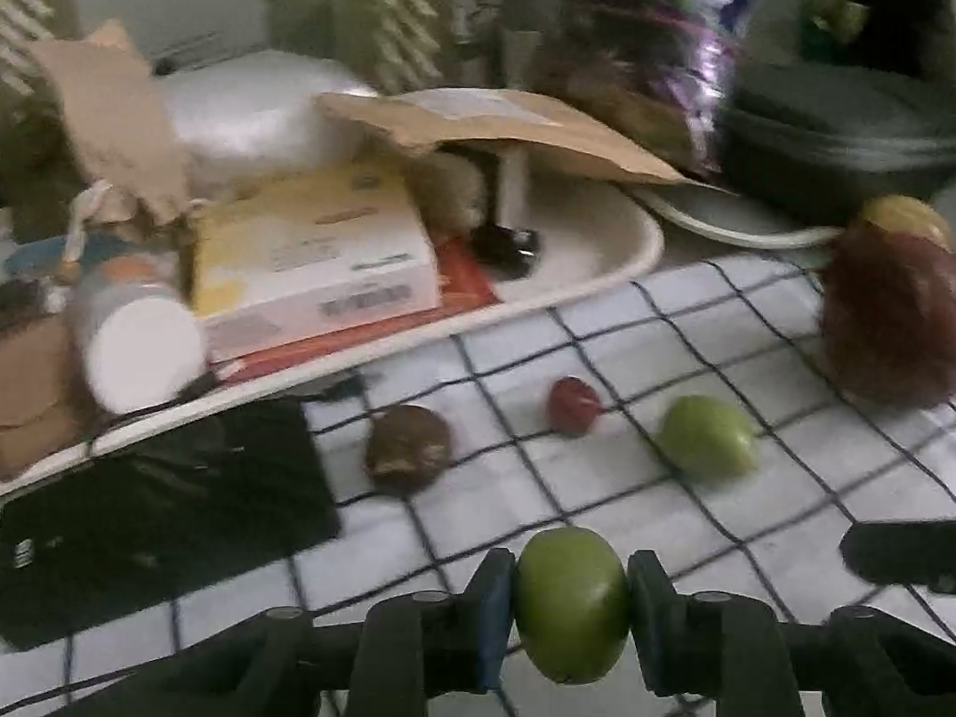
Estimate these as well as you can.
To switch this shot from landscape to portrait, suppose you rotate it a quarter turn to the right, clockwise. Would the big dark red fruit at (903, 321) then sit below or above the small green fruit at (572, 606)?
below
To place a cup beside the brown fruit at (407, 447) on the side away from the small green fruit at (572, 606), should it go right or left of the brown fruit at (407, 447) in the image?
left
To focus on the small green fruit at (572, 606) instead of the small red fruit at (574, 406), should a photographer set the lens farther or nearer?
nearer
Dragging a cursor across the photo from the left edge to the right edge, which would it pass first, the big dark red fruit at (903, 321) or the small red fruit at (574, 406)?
the small red fruit
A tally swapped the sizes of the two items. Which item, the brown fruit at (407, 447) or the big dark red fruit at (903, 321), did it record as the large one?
the brown fruit
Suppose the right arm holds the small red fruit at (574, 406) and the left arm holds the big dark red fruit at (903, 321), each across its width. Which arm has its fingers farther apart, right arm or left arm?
left arm
